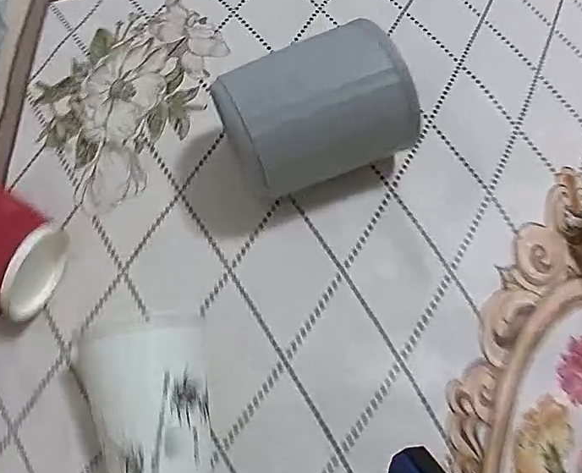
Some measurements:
Would you say pixel <186, 131> sits under 20cm away from the camera? Return a boolean.
false
Find the depth of the grey cup at <314, 118>.
27.0cm
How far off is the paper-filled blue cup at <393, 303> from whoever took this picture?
not visible
